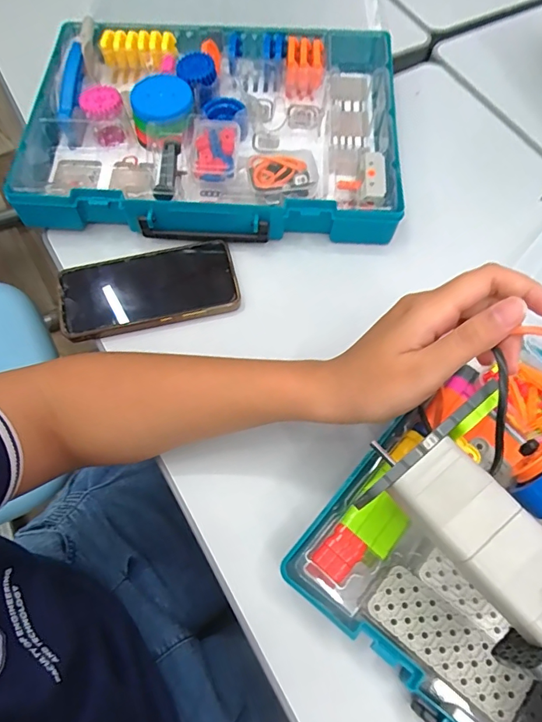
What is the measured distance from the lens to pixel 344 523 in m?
0.304

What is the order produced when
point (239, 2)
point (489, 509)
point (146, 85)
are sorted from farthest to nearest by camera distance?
point (239, 2), point (146, 85), point (489, 509)

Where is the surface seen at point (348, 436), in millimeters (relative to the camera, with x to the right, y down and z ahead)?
(62, 64, 365)

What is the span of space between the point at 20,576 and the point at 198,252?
1.008 feet

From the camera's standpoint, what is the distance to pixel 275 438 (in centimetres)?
36.8

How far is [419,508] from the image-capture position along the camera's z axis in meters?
0.232

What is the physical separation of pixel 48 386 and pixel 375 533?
249 millimetres

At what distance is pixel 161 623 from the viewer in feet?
1.359

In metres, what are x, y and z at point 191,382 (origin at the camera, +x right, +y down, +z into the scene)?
(-0.055, 0.017, 0.312)

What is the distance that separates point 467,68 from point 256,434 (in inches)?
20.52

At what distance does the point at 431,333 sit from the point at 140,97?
39.7 cm

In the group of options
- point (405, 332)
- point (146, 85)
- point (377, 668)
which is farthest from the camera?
point (146, 85)

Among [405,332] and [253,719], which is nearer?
[405,332]

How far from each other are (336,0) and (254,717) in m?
0.953

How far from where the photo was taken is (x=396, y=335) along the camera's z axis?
269 mm

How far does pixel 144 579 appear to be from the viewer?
17.26 inches

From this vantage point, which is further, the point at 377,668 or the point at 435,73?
the point at 435,73

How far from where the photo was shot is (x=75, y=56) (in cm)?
48.0

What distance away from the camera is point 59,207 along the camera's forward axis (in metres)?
0.426

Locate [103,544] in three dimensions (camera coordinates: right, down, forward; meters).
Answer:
(-0.175, 0.193, 0.451)

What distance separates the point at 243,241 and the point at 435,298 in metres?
0.233

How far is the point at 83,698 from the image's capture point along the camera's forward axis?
0.812 ft

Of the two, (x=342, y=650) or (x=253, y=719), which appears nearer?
(x=342, y=650)
